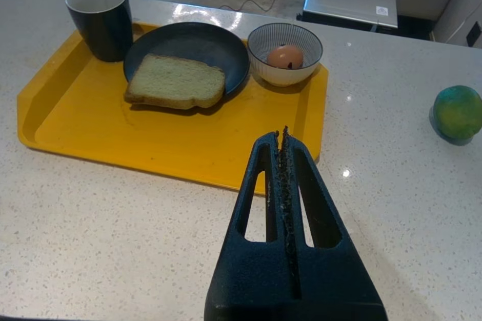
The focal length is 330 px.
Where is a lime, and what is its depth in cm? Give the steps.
Location: (458, 103)
Opposite edges: (458, 85), (458, 139)
Size in pixels = 139 - 85 = 54 px
Physical size ~ 7.7 cm
Distance = focal length * physical size / size in pixels = 330 * 7.7 / 54 = 47.1 cm
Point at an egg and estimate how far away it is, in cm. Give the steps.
Location: (284, 57)
Opposite edges: (267, 56), (302, 56)
Size in pixels = 302 - 267 = 35 px
Physical size ~ 5.4 cm
Distance = focal length * physical size / size in pixels = 330 * 5.4 / 35 = 50.9 cm
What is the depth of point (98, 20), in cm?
47.6
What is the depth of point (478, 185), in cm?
44.1
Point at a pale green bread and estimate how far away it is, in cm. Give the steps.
Location: (175, 82)
Opposite edges: (133, 77), (223, 88)
Size in pixels = sqrt((223 - 133)**2 + (88 - 77)**2) = 91 px
Physical size ~ 13.5 cm
Distance = focal length * physical size / size in pixels = 330 * 13.5 / 91 = 49.0 cm
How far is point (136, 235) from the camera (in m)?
0.382
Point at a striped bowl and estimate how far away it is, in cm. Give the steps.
Location: (273, 35)
Opposite edges: (250, 61), (321, 44)
Size in pixels = sqrt((321 - 250)**2 + (61 - 44)**2) = 73 px
Physical size ~ 11.5 cm
Distance = focal length * physical size / size in pixels = 330 * 11.5 / 73 = 52.0 cm
